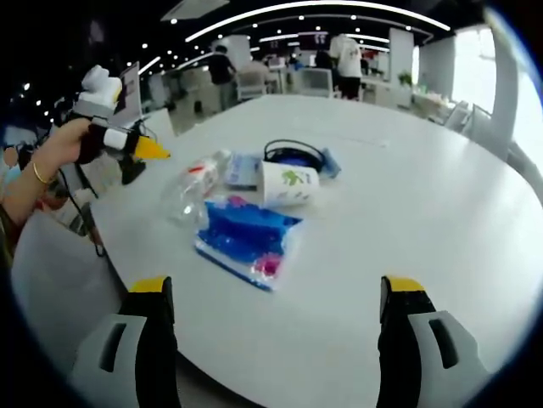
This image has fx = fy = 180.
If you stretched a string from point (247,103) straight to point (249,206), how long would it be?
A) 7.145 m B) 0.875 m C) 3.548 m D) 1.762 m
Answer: B
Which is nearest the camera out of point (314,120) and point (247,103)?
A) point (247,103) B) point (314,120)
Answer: B
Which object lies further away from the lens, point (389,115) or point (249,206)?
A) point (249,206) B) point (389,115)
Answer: B
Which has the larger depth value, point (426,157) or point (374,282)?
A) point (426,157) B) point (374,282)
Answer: A
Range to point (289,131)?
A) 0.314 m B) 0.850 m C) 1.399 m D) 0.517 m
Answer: D
